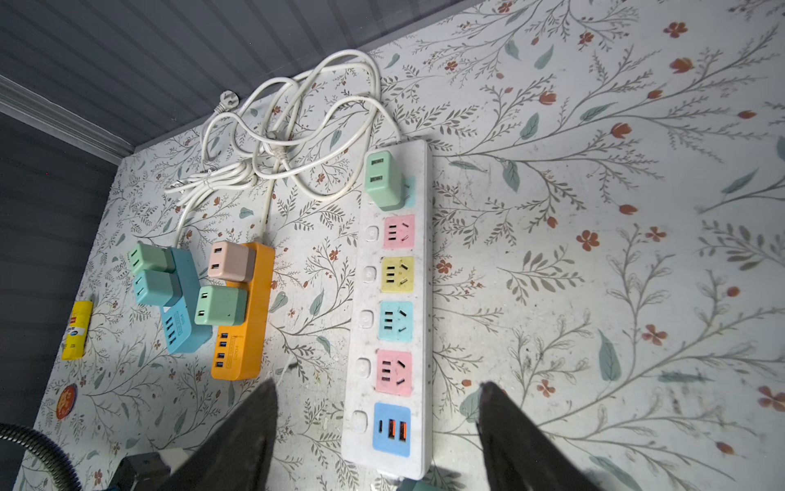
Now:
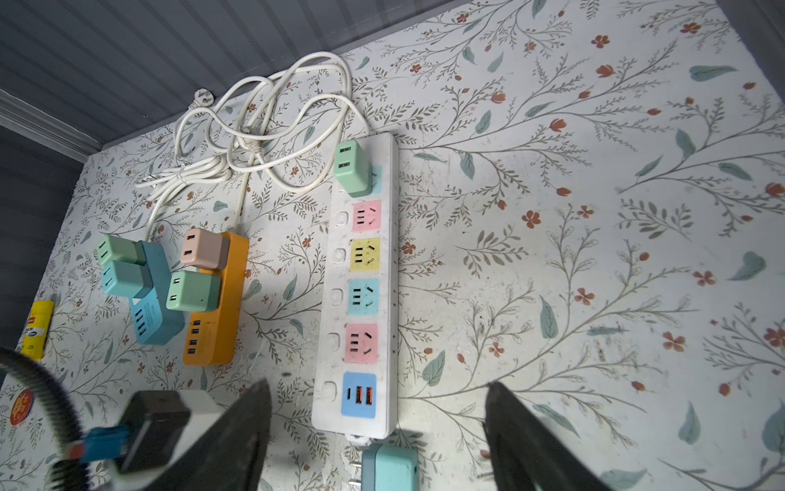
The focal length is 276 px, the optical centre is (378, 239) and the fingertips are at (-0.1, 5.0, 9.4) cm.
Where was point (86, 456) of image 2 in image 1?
out of view
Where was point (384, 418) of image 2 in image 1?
[420, 458]
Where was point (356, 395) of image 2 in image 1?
[388, 429]
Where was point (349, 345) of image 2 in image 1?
[381, 373]
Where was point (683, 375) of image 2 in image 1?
out of view
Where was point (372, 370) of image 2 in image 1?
[406, 404]
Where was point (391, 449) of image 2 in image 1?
[425, 486]
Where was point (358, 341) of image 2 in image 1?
[390, 370]
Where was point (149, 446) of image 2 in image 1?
out of view
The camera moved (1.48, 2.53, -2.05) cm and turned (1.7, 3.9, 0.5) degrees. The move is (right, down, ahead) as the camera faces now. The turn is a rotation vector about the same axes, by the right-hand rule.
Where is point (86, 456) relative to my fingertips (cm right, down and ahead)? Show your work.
In image 1: out of view, so can't triangulate
Estimated depth ~ 15.6 cm
Right of the camera ~ -16.6 cm
Down from the camera ~ 11.6 cm
From the fingertips = (right, down, depth) - fingertips = (-16.6, 11.6, 15.6) - (-0.1, 5.0, 9.4) = (-16.5, 6.6, 6.2) cm
Would closing now pinch that exact spot? no
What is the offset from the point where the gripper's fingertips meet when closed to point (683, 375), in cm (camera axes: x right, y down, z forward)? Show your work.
In image 1: out of view, so can't triangulate
Estimated depth ~ 20.6 cm
Right of the camera ~ 22.9 cm
Down from the camera ~ 9.5 cm
From the fingertips = (right, down, depth) - fingertips = (22.9, 9.5, 20.6) - (-0.1, 5.0, 9.4) = (23.0, 4.5, 11.2) cm
Would closing now pinch that exact spot? no
